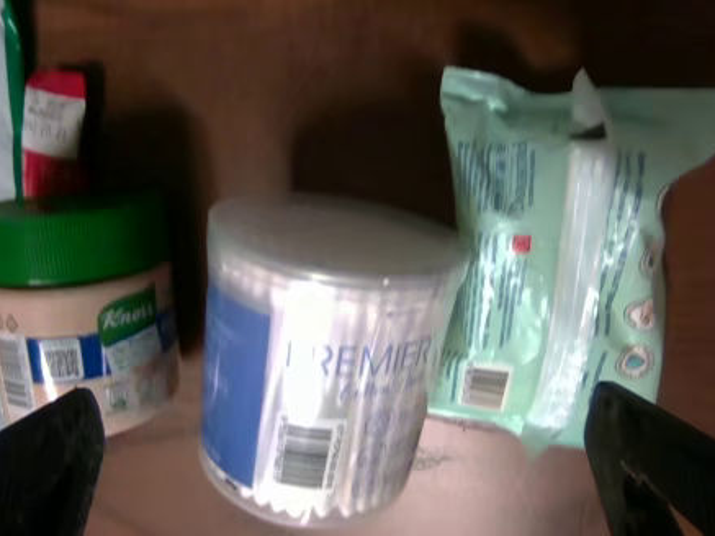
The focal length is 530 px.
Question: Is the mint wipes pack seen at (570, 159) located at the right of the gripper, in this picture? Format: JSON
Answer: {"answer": true}

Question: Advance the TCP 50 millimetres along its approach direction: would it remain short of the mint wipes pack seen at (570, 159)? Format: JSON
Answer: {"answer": true}

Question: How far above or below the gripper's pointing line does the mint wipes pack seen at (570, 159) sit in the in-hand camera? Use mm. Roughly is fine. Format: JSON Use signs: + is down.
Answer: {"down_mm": -30}

